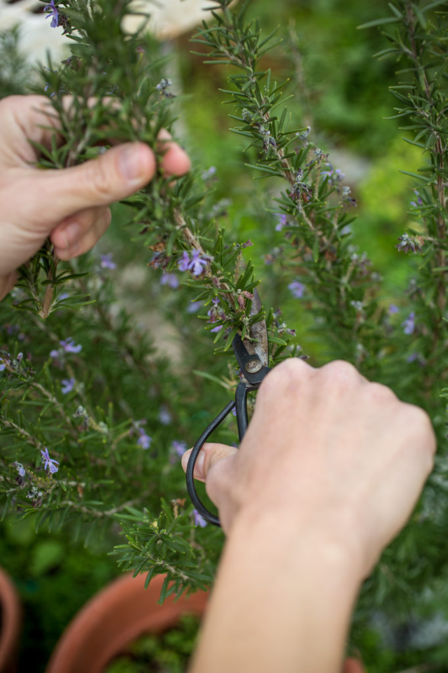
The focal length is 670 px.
Input: Tell me the distance from the viewpoint to the black shear handle at (203, 439). I need it in centimetres. No need to be exact. Don't use digits.
Output: thirty-eight centimetres
